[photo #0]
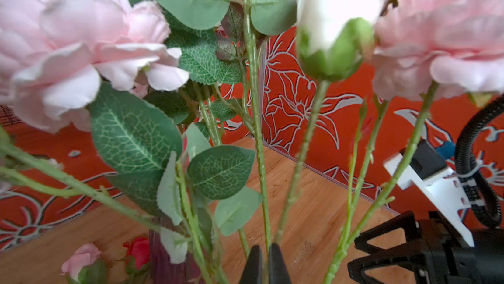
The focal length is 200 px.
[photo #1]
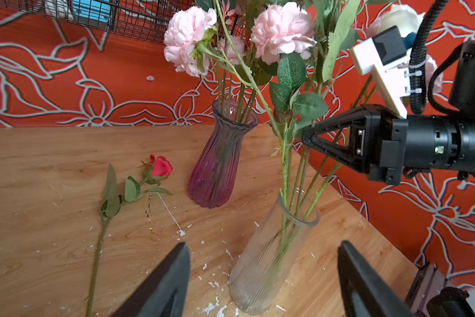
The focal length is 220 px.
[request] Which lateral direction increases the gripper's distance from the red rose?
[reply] right
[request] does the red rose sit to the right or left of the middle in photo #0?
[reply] left
